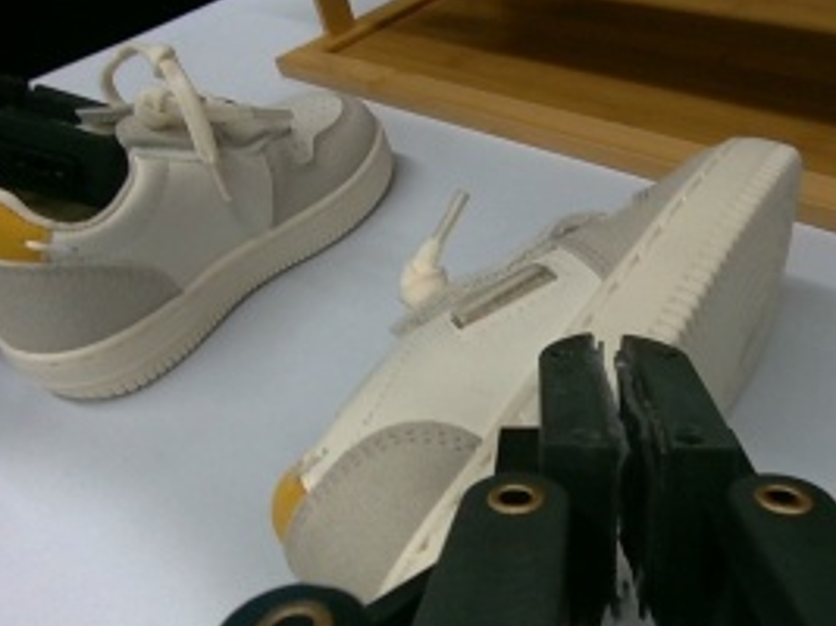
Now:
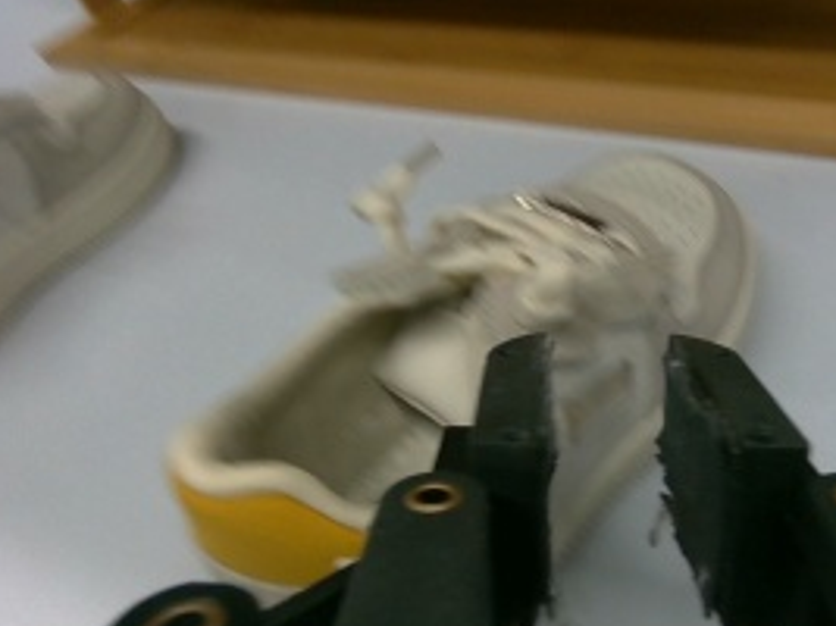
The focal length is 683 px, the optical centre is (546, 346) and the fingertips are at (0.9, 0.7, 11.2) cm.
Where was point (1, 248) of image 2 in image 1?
[233, 253]
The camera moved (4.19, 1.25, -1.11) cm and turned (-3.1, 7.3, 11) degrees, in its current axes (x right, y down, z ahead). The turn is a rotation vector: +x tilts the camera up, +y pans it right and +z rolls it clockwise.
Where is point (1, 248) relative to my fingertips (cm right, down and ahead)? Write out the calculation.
Same point in image 1: (233, 253)
Lens distortion: small
With the camera's turn undone = (233, 253) rotated by (3.1, -7.3, -11) degrees = (101, 282)
Disparity in x = 101 - 1 = 100 px
Pixels from centre = 101 - 546 = -445 px
Depth = (focal length * move right - pixels from centre * move ahead) / disparity = (683 * 4.19 - (-445) * (-1.11)) / 100 = (2861.77 - 493.95) / 100 = 2367.82 / 100 = 23.7 cm
Right of the camera: about -19.1 cm
Down from the camera: about -3.4 cm
Offset = (right, down, depth) - fingertips = (-19.1, -3.4, 23.7) - (0.9, 0.7, 11.2) = (-20.0, -4.1, 12.5) cm
Would closing now pinch that exact spot? no
